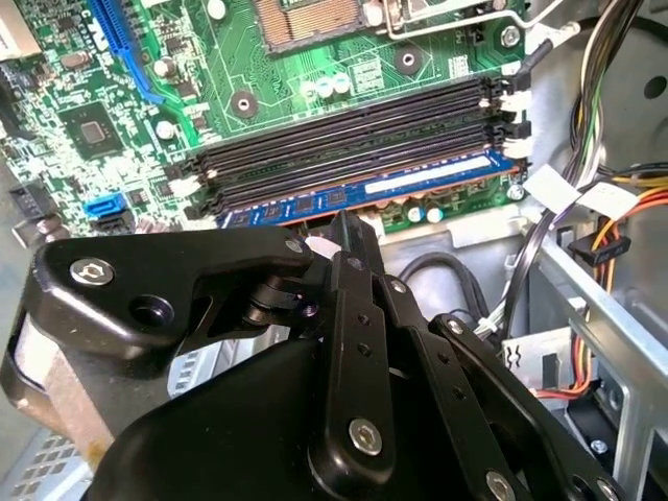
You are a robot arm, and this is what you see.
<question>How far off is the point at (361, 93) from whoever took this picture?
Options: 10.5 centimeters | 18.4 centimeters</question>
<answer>18.4 centimeters</answer>
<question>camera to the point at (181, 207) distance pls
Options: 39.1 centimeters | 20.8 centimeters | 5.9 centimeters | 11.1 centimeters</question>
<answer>20.8 centimeters</answer>
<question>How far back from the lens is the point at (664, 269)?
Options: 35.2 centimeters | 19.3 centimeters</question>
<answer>19.3 centimeters</answer>
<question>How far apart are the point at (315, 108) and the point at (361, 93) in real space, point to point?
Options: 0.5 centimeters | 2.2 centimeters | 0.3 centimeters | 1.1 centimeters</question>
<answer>2.2 centimeters</answer>
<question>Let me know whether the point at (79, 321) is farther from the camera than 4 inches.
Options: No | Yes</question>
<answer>No</answer>
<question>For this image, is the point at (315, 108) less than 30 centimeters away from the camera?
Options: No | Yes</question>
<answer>Yes</answer>
